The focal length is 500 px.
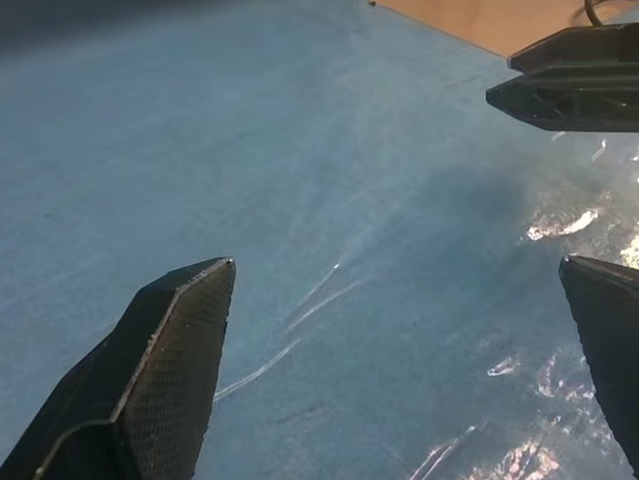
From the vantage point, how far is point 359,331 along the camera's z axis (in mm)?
177

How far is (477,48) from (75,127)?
0.295 metres

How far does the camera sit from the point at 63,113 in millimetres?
258

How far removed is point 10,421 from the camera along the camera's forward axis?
5.56 inches

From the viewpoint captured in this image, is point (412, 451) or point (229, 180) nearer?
point (412, 451)

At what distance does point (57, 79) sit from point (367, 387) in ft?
0.814

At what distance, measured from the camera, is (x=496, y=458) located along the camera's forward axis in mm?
145

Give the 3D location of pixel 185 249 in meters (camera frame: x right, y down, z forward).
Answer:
(-0.053, 0.004, 0.197)

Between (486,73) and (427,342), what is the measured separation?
247mm

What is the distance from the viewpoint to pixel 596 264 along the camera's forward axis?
90 millimetres

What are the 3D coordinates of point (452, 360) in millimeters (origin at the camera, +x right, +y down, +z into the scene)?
(47, 42, 171)

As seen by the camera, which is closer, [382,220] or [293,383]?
[293,383]

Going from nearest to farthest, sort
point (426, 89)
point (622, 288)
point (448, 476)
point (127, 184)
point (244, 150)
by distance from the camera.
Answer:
point (622, 288) → point (448, 476) → point (127, 184) → point (244, 150) → point (426, 89)

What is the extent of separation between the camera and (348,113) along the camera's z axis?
0.286 m

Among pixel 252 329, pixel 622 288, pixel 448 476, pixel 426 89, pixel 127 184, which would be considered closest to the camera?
pixel 622 288

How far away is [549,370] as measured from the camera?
0.168m

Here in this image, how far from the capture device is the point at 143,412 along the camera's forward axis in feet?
0.218

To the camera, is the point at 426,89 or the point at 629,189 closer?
the point at 629,189

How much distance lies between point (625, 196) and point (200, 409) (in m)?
0.254

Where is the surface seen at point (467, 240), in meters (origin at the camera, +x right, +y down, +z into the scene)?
(0.066, 0.000, 0.217)

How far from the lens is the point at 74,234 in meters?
0.196

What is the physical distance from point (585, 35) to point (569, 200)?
80 millimetres

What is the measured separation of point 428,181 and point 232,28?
8.20 inches
